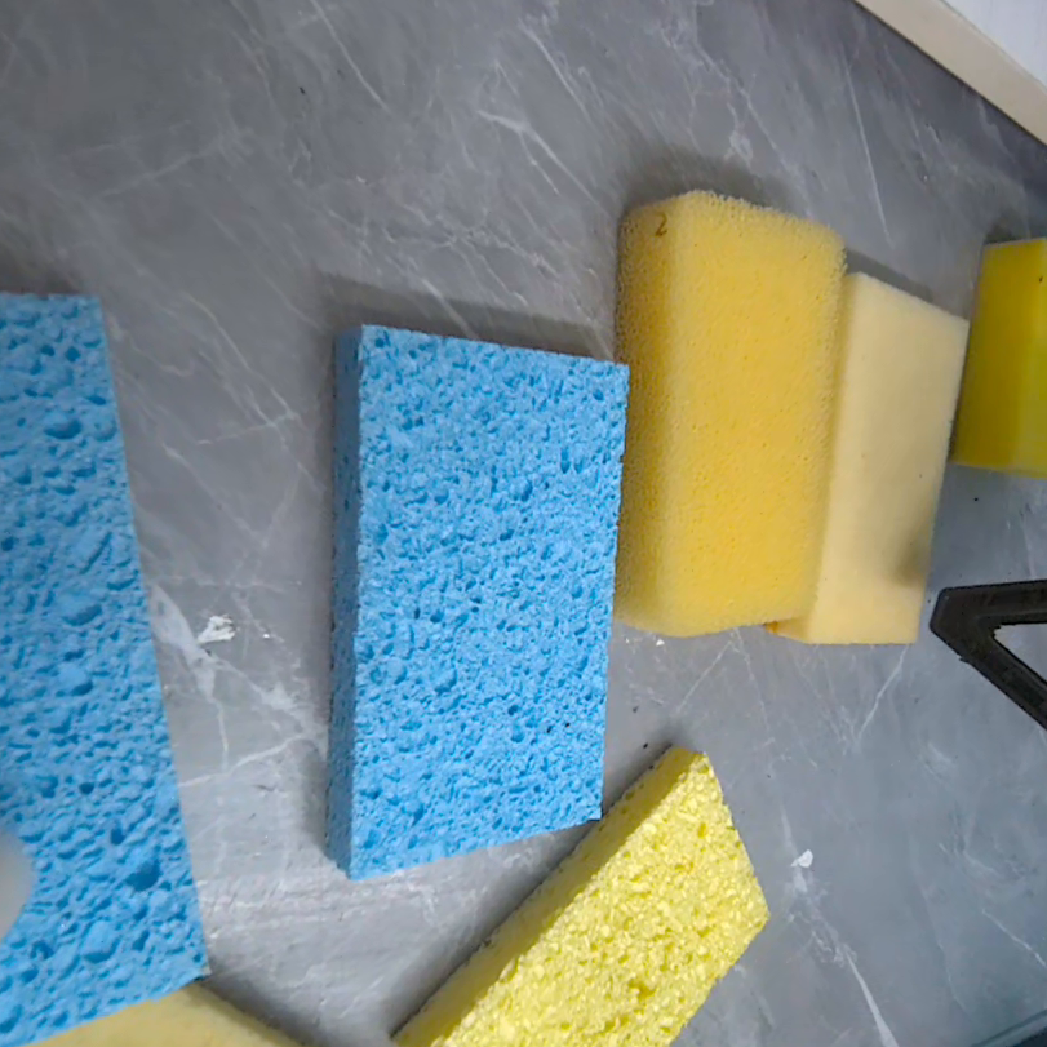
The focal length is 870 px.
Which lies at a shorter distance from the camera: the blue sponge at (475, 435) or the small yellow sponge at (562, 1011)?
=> The blue sponge.
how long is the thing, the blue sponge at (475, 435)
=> 11.9 centimetres.
